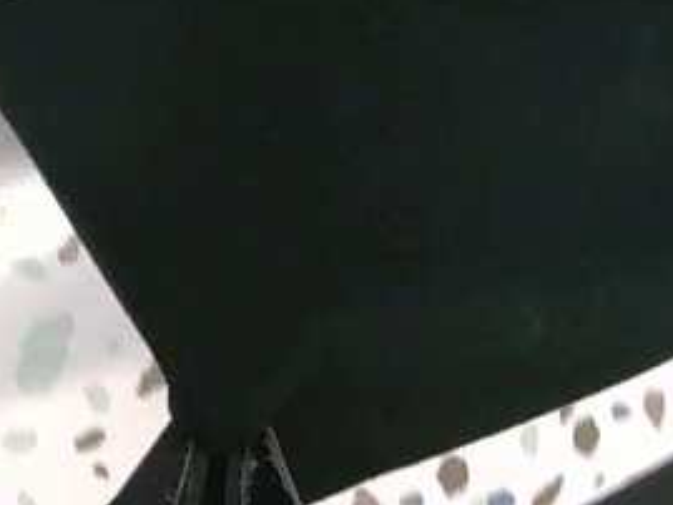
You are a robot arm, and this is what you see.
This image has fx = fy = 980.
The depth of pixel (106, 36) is 22.9 centimeters.
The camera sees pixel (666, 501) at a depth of 46.4 centimeters.
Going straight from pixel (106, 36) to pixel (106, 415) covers 13.5 centimeters.
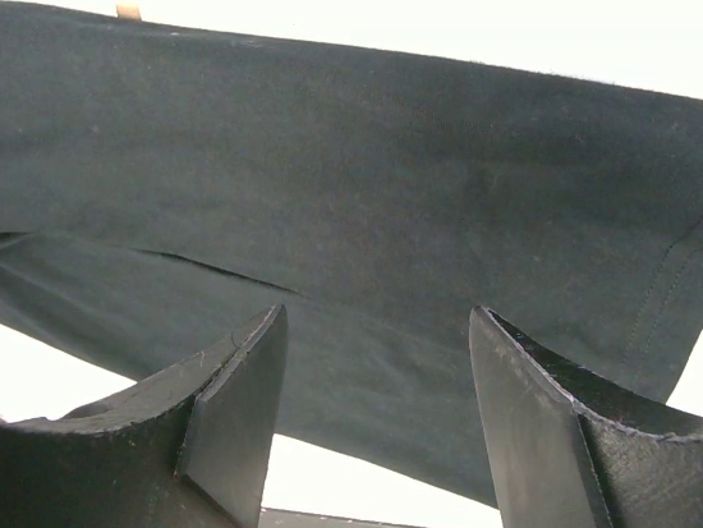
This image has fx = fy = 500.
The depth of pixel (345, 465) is 32.9 centimeters.
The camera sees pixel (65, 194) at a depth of 27.0 centimeters.
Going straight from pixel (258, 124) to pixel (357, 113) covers 4.3 centimeters.
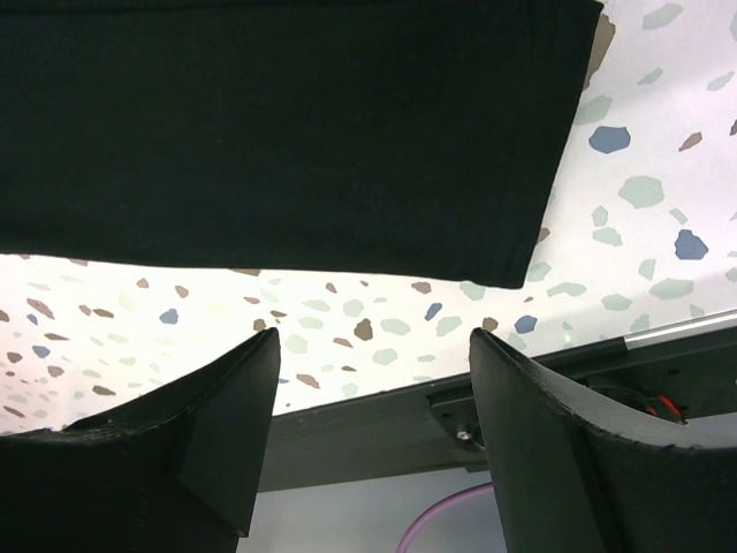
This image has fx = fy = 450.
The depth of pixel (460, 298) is 25.3 centimeters.
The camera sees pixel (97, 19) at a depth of 17.0 centimeters.
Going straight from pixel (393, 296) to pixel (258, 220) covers 8.5 centimeters.
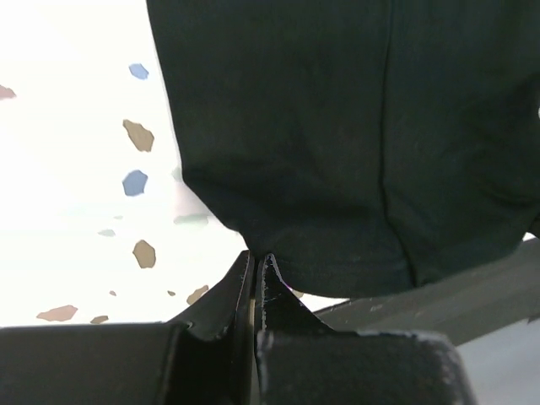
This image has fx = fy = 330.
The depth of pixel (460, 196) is 25.1 centimeters.
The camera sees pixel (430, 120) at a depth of 21.9 centimeters.
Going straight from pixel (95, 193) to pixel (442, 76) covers 21.8 centimeters.
